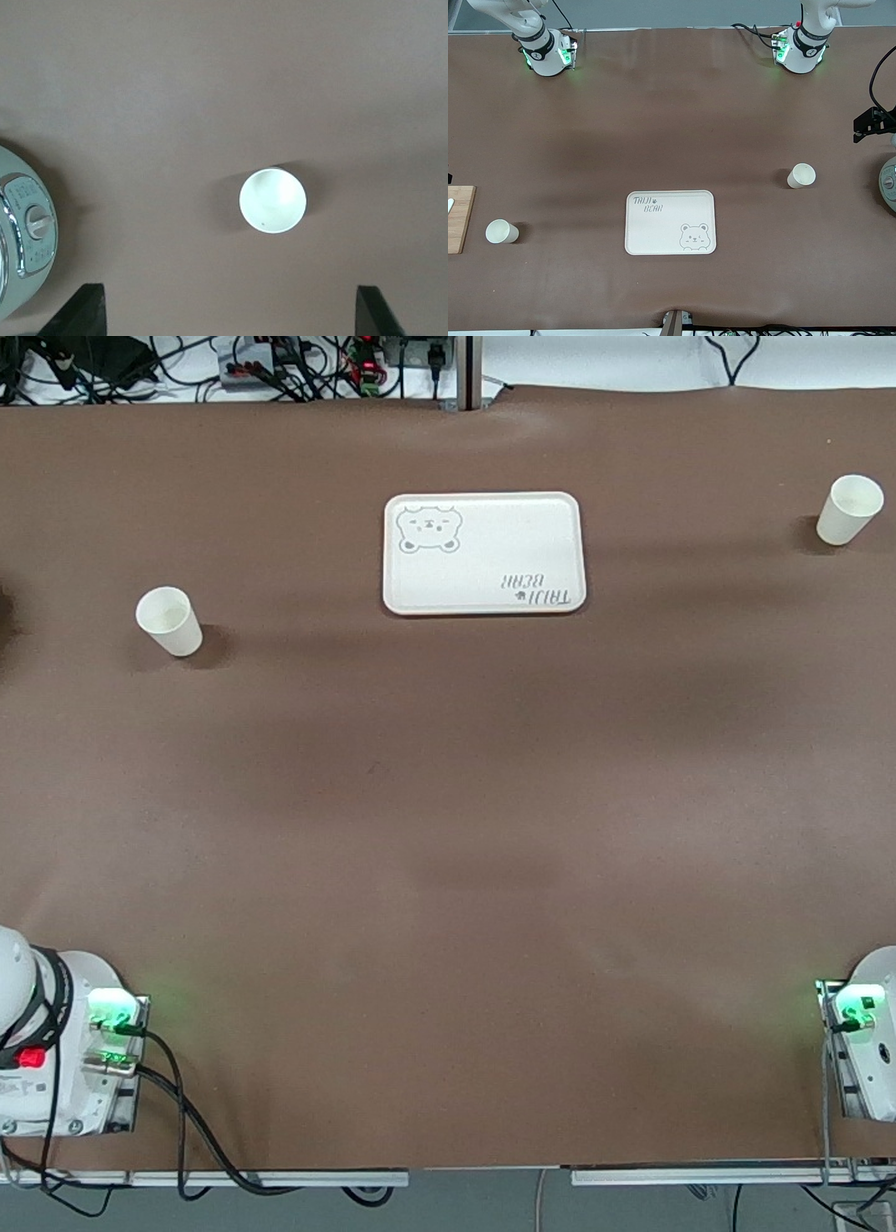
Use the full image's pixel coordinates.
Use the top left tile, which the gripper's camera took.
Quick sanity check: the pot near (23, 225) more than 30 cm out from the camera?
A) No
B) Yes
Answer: B) Yes
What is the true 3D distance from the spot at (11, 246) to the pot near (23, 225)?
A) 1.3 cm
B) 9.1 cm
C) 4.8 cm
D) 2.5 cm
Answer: D) 2.5 cm
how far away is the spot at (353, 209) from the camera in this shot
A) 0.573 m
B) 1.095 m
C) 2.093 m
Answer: A) 0.573 m
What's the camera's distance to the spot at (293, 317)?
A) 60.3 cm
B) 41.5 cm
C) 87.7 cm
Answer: A) 60.3 cm
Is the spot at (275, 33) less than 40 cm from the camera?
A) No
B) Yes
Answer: A) No
